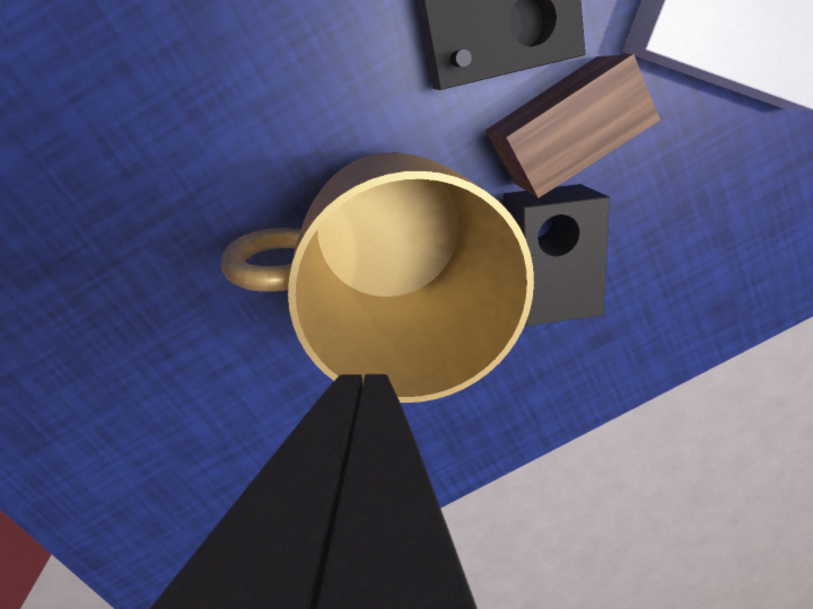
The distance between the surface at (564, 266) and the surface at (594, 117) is 73mm.
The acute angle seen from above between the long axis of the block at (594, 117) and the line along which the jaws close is 32°.
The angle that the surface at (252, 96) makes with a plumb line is 90°.
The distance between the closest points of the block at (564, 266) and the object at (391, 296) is 20mm.
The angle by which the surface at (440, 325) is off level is 87°.
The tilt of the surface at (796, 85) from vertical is 90°.
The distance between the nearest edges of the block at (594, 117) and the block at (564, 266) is 4mm.
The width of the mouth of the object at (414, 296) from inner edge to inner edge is 88mm.
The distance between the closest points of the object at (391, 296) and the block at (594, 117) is 26mm.
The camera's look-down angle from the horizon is 67°.
